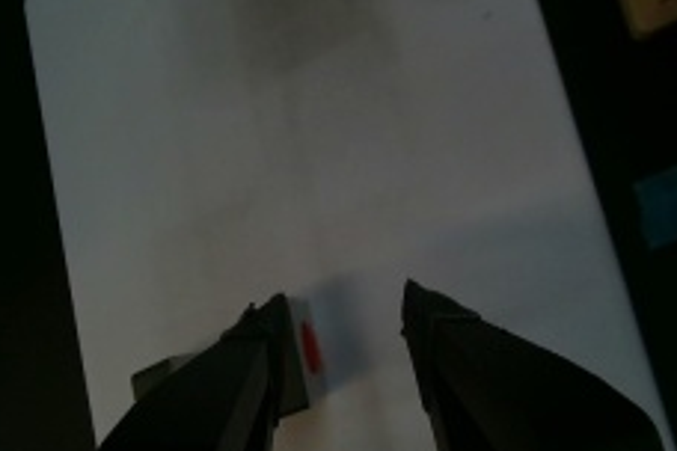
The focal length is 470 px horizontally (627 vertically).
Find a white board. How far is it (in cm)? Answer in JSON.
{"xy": [328, 146], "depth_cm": 23.1}
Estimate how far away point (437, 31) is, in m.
0.222
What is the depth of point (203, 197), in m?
0.246
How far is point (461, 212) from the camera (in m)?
0.214
